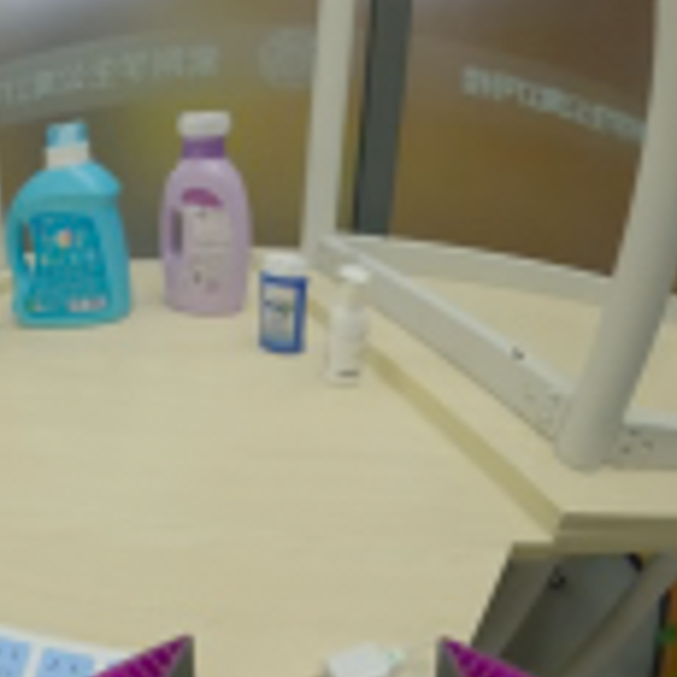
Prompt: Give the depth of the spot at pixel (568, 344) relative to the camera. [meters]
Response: 0.685 meters

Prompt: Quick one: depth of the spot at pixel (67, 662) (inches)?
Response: 8.5 inches

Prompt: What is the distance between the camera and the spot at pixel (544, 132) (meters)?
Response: 0.888 meters

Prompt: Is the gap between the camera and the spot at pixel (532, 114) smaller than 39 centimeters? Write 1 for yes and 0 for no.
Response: 0

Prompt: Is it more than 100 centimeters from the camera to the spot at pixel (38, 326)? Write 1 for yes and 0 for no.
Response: 0

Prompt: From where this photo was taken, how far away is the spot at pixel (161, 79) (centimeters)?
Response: 84.2 centimeters

